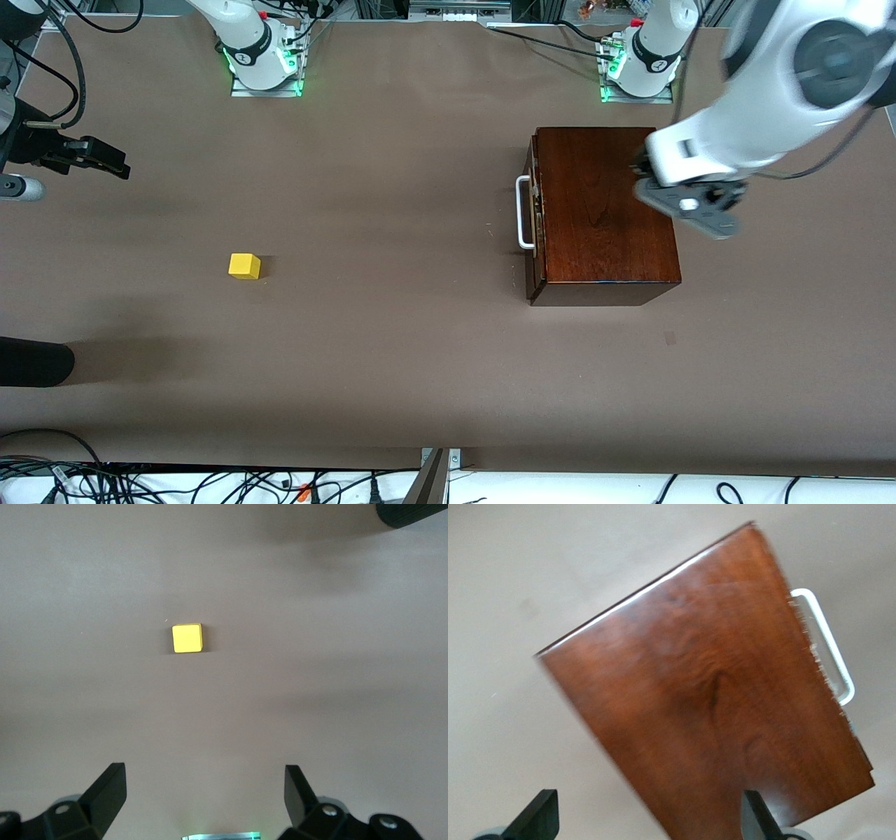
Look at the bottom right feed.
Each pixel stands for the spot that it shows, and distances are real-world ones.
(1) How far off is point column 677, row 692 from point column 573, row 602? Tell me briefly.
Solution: Somewhere around 11.0 in.
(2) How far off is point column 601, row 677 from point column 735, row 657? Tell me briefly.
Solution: Somewhere around 5.6 in.
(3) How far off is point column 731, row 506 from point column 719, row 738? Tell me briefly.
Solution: Somewhere around 14.1 in.
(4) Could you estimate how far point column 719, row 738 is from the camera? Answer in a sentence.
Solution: It's roughly 13.9 in from the lens.
